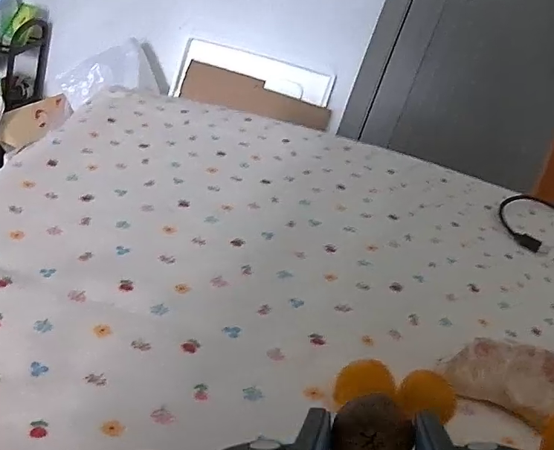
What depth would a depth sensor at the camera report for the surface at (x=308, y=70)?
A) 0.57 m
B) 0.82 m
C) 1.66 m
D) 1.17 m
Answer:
C
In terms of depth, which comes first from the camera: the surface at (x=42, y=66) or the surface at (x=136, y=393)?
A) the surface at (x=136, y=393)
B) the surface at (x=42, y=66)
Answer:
A
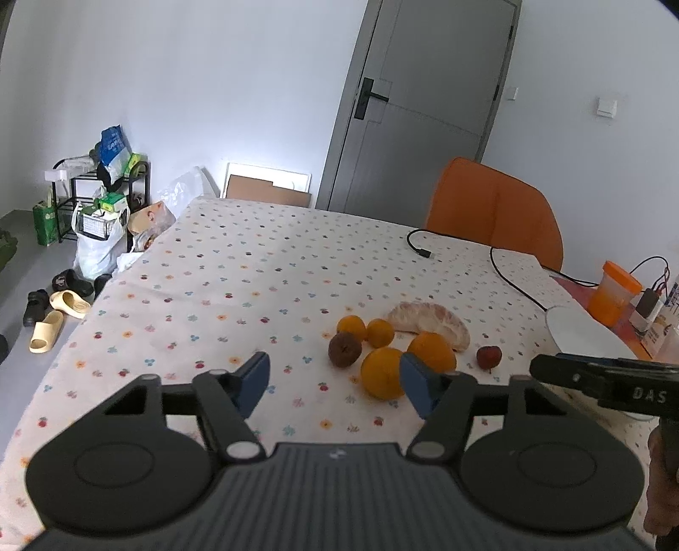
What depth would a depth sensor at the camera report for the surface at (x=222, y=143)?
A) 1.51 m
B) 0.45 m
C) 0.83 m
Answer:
A
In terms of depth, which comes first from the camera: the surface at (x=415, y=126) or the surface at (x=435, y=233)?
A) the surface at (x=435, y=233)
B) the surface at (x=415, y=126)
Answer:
A
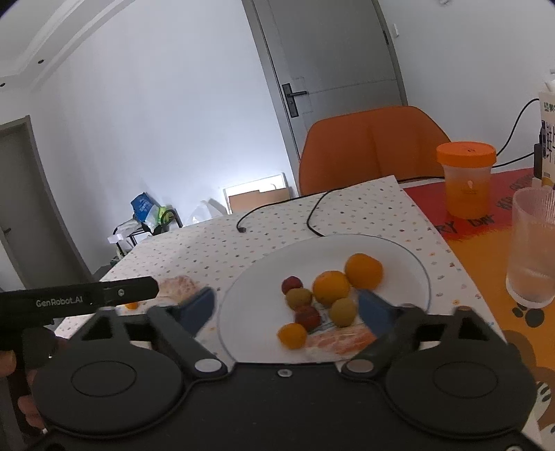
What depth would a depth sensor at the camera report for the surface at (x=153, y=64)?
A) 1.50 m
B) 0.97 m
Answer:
A
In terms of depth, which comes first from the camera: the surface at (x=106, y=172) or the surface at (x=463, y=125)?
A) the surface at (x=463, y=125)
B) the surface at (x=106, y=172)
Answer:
A
